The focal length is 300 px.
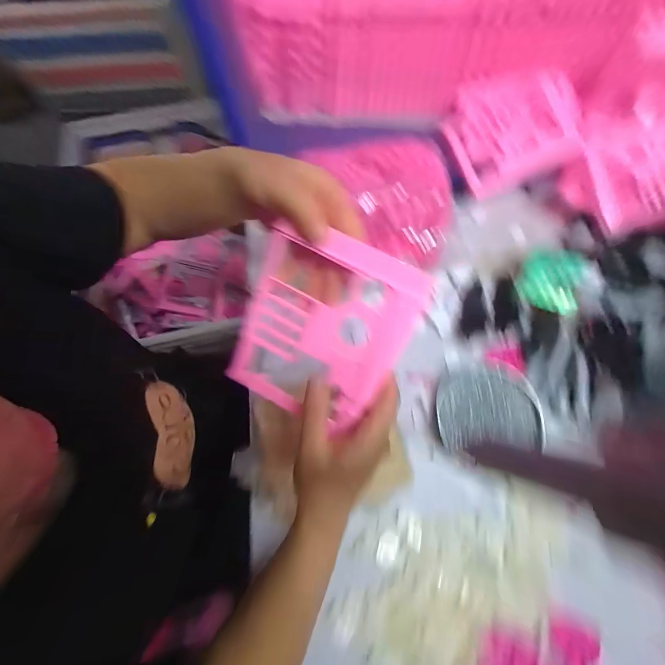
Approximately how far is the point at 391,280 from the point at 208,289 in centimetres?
75.7

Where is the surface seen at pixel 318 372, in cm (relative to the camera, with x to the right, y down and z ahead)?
(-1.2, 3.4, 25.3)

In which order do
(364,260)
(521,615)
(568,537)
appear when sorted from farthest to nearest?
(568,537)
(521,615)
(364,260)

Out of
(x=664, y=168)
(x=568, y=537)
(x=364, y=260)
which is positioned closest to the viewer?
(x=364, y=260)

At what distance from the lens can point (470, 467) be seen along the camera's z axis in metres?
0.38

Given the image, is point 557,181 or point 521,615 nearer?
point 521,615

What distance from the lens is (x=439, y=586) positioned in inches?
13.92

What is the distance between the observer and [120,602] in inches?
11.93

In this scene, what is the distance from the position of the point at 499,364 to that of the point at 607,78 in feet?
1.60

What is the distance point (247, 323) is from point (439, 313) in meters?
0.32

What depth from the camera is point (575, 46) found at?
453 millimetres

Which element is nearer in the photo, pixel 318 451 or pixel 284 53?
pixel 318 451

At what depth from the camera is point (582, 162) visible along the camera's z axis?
423 mm

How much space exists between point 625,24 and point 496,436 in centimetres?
61.1

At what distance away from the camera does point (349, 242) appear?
219 millimetres

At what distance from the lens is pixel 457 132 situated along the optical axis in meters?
0.48

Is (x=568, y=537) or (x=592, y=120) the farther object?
(x=592, y=120)

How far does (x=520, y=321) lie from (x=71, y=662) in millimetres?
612

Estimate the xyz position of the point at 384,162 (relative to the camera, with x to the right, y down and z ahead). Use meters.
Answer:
(0.074, -0.240, 0.420)

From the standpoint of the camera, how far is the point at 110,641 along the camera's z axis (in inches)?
10.72

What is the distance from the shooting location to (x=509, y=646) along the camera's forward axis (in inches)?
12.74

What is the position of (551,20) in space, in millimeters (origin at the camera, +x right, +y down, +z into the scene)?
(321, -458, 435)

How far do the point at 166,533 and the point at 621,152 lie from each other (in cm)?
80.5
